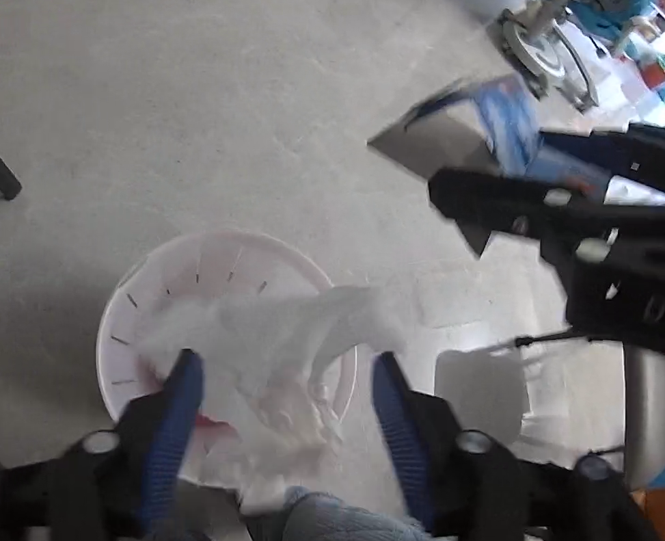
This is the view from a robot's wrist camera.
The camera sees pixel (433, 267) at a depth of 1163 millimetres.
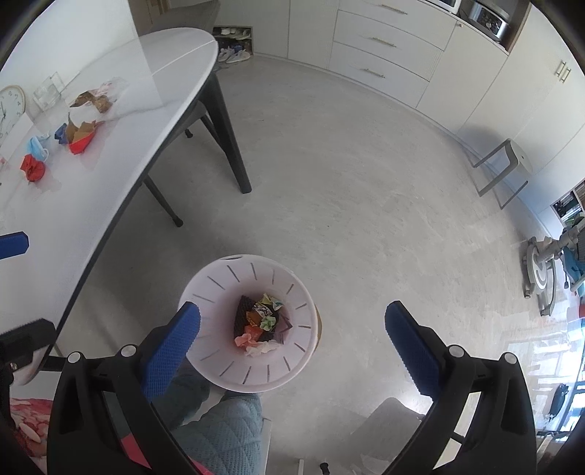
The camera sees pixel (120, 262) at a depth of 892 millimetres.
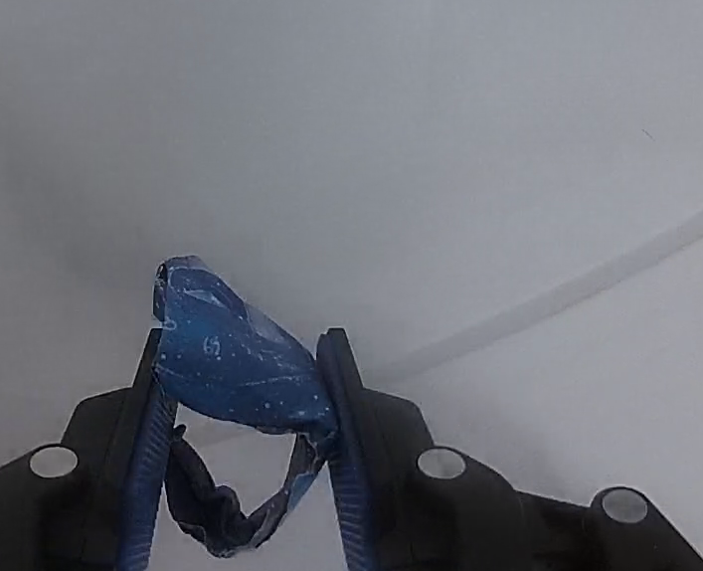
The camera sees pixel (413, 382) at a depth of 194 millimetres.
